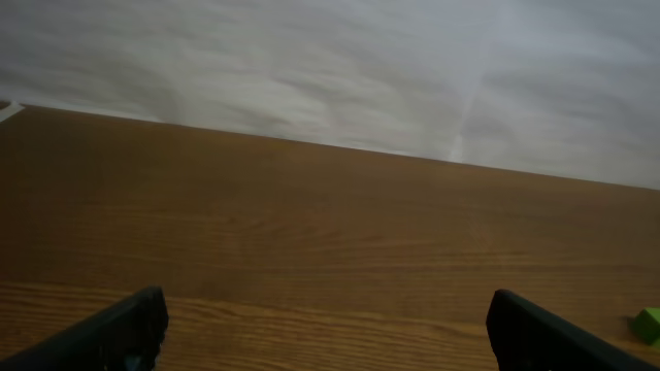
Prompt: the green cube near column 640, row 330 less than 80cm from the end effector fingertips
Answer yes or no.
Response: yes

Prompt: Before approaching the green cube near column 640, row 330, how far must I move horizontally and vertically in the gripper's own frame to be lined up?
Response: right 30.9cm; down 20.5cm

